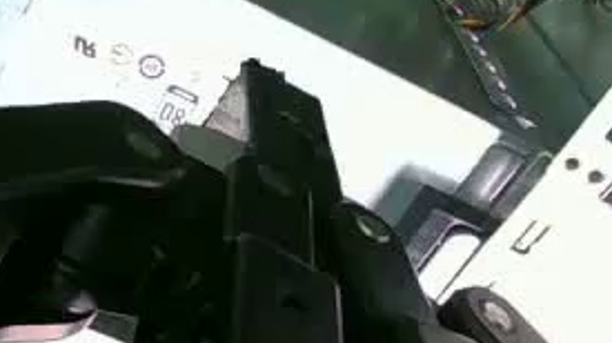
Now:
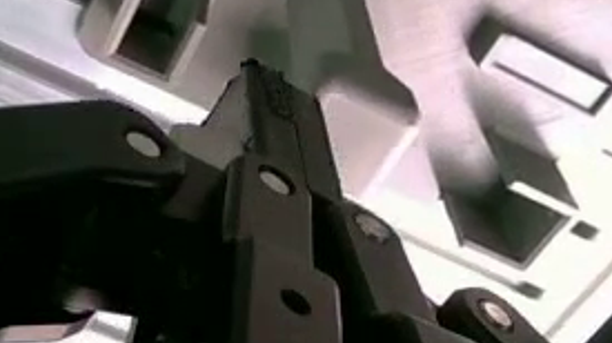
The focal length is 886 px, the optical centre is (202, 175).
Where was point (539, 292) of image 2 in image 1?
out of view
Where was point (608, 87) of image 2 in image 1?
out of view
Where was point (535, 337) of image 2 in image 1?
on the gripper
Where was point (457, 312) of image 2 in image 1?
on the gripper
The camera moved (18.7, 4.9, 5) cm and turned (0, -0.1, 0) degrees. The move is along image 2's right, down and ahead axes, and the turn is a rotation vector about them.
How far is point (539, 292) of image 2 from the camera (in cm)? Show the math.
In image 1: out of view, so can't triangulate
Estimated depth ≈ 42.2 cm
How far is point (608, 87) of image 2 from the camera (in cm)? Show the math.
In image 1: out of view, so can't triangulate
Estimated depth ≈ 34.6 cm
